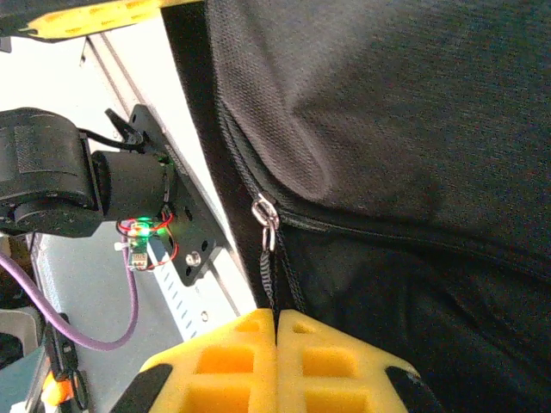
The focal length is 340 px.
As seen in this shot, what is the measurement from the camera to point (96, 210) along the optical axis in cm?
25.7

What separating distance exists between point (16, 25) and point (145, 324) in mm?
347

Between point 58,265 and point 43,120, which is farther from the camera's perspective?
point 58,265

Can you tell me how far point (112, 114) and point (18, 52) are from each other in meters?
0.260

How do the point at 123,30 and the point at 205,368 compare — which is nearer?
the point at 205,368

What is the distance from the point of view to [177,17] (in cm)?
12.9

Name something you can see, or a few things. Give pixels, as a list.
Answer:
- zip slider (263,209)

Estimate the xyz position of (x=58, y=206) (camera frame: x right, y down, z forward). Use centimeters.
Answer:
(-14.6, 0.1, 22.8)

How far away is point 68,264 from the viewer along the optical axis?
573 millimetres

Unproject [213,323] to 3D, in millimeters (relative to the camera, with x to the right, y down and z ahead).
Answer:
(-50, 102, 288)

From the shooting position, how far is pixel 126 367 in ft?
1.349

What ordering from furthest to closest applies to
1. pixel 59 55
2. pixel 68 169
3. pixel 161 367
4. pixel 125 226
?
pixel 59 55, pixel 125 226, pixel 68 169, pixel 161 367

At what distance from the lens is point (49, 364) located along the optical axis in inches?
23.75

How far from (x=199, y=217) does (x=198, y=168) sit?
0.146ft

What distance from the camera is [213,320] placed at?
28.8 cm

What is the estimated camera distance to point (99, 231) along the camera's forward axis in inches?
18.46

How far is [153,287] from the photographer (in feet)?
1.188

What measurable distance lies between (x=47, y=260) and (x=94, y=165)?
519mm
